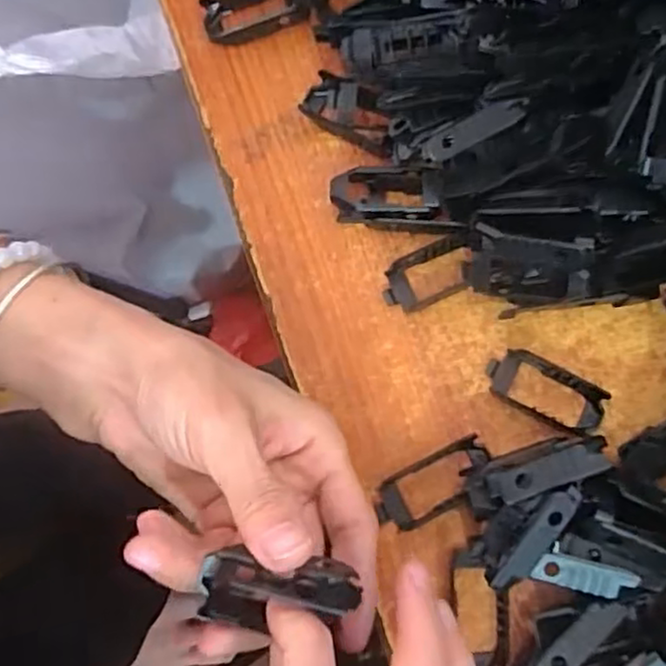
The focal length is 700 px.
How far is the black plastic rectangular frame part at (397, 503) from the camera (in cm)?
28.0
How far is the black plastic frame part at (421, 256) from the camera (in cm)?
30.0
